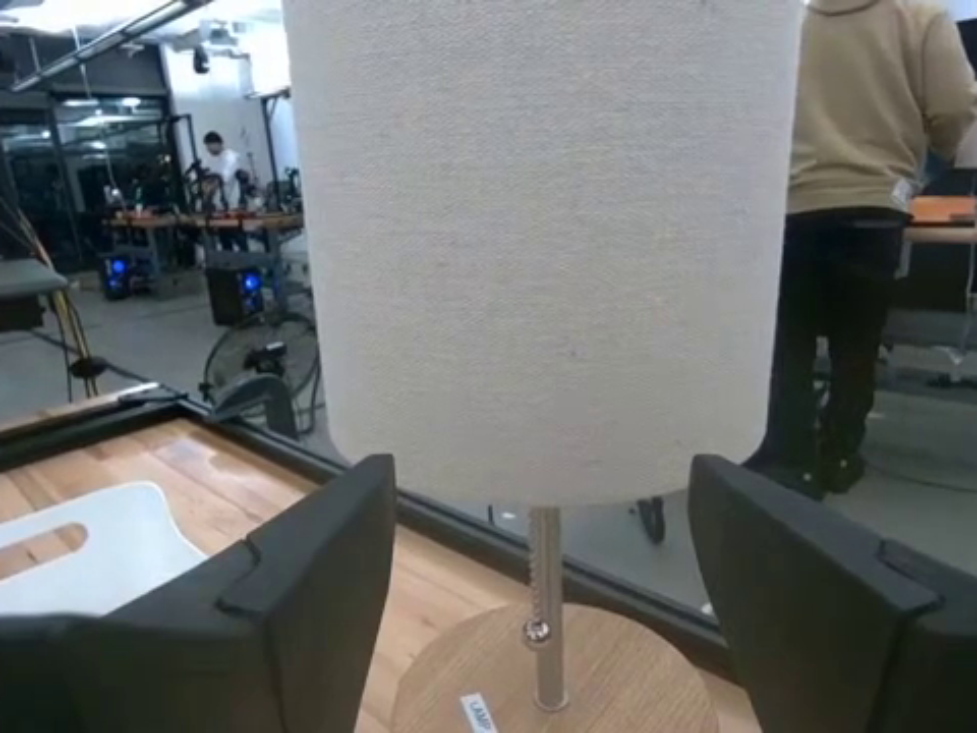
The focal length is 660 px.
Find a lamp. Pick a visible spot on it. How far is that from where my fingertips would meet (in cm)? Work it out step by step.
Where the fingertips would meet: at (553, 481), depth ≈ 10.9 cm
Lamp: at (546, 139), depth ≈ 17.1 cm
Forward = object depth - fingertip depth = 17.1 - 10.9 = 6.2 cm
Right of the fingertips ≈ 0.4 cm
Down from the fingertips ≈ -7.8 cm
Total distance = √(forward² + right² + down²) = √(6.2² + 0.4² + (-7.8)²) = 10.0 cm
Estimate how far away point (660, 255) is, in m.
0.179
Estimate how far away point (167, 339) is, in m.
3.560
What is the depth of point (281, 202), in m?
4.526
